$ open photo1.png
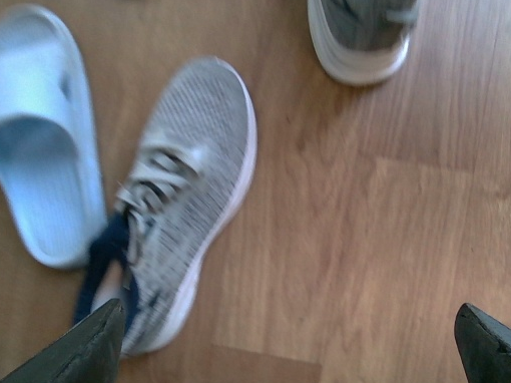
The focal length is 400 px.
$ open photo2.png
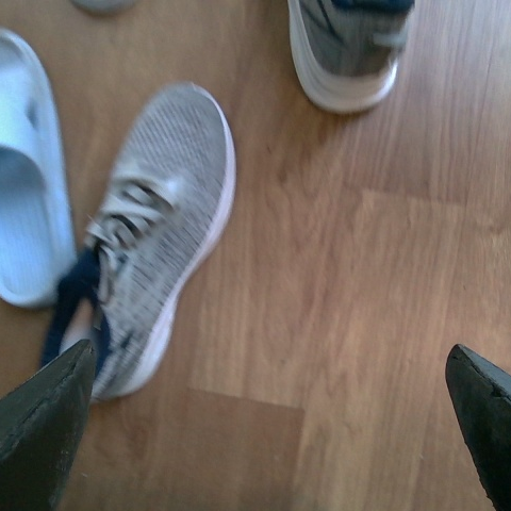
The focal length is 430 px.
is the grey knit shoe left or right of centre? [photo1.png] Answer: right
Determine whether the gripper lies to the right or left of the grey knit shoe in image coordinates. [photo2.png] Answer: left
